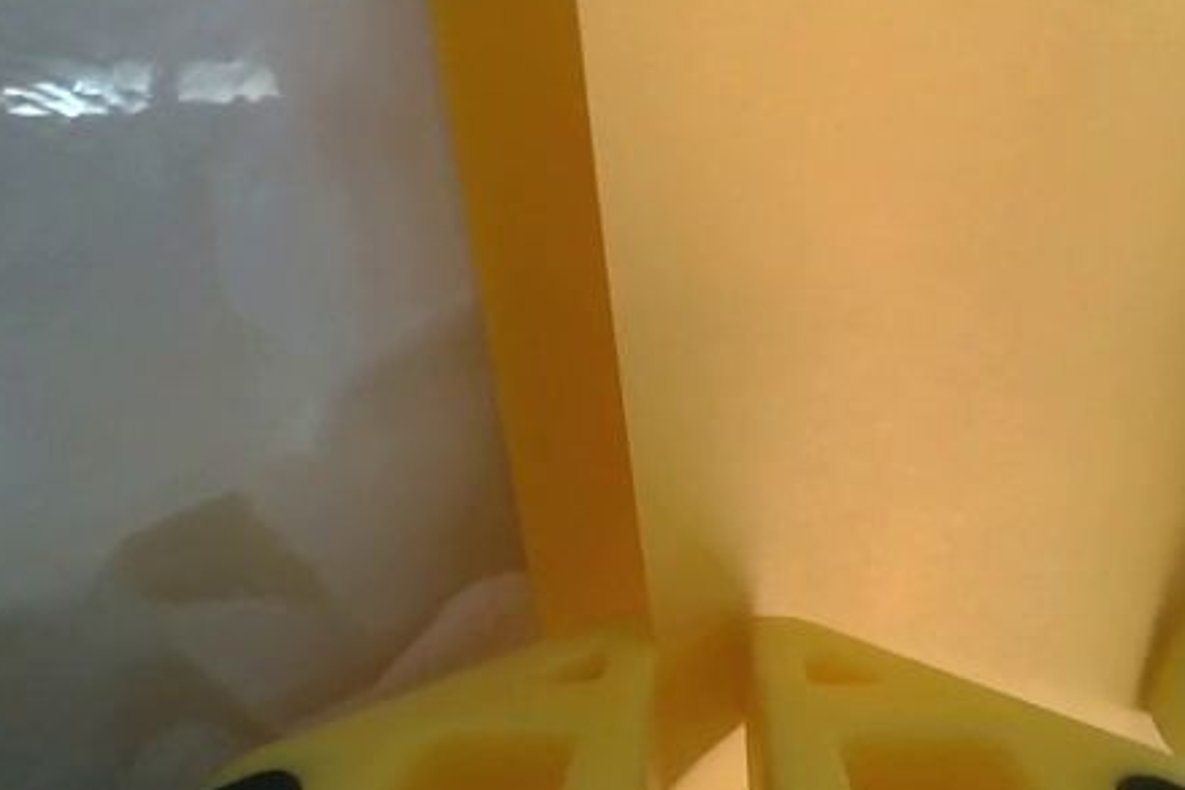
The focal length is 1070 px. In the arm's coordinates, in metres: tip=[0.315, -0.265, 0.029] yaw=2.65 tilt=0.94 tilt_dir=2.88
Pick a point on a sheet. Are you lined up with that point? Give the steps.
Sheet: at (937, 160)
Going straight down, the gripper lands at: (711, 665)
Error right in the image ≈ 0.015 m
Error up in the image ≈ 0.044 m
Image right, in the arm's axes = (cos(yaw), sin(yaw)) = (cos(2.65), sin(2.65)) = (-0.882, 0.472)
Image up, in the arm's axes = (-sin(yaw), cos(yaw)) = (-0.472, -0.882)
Move = error right × image right + error up × image up = 0.015 × (-0.882, 0.472) + 0.044 × (-0.472, -0.882) = (-0.034, -0.032) m
Target = tip + move = (0.315, -0.265) + (-0.034, -0.032) = (0.281, -0.297) m
Length of the move = √((-0.034)² + (-0.032)²) = 0.047 m
Lined up (within 0.02 m)? 0.047 ≥ 0.02, so no
